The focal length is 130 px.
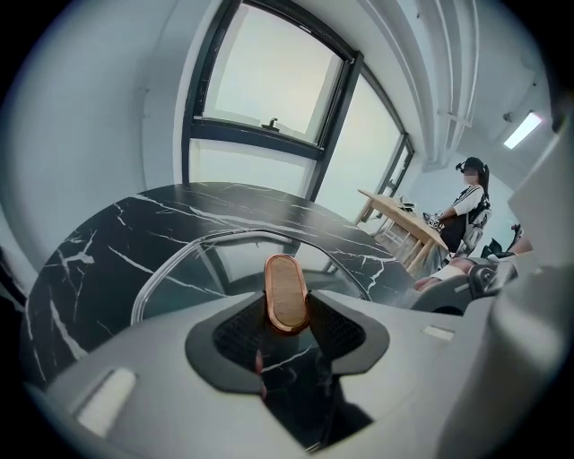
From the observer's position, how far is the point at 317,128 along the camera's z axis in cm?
85.6

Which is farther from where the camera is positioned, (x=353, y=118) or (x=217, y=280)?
(x=353, y=118)

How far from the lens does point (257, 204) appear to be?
0.363 meters

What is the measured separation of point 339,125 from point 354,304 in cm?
111.2

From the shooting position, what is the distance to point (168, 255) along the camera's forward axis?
0.160 meters

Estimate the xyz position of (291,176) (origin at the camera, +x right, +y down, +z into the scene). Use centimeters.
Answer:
(4.4, -38.4, 98.3)

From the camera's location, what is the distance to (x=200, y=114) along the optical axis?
44.5 cm

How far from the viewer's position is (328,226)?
37.1cm

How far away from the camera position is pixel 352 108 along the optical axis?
0.841 meters

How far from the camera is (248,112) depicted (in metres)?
0.601

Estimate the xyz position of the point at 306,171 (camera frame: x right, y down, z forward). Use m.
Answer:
(0.161, -0.439, 1.022)

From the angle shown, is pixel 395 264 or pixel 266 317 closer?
pixel 266 317

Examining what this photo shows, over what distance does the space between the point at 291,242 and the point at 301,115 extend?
36.29 inches

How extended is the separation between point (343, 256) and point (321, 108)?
3.441ft

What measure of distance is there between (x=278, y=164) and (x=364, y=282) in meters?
0.863

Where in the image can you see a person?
(468, 202)

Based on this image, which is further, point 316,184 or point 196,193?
point 316,184

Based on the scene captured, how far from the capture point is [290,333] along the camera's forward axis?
3.24 inches
